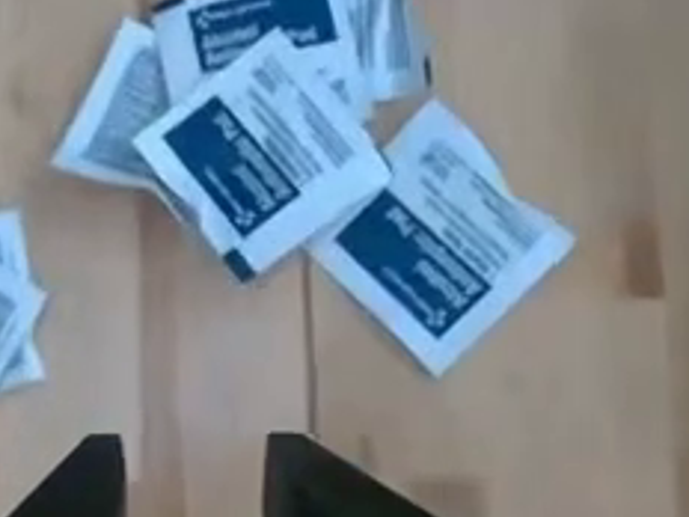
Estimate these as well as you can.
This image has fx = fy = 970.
Depth reading at pixel column 521, row 411, in centimetres?
25.6 cm.
What's the depth of pixel column 149, row 164 in this frame, in centimetres?
25.9 cm.
Estimate how far from the lens pixel column 559, row 194 is. (in centimetres)
26.5 cm.
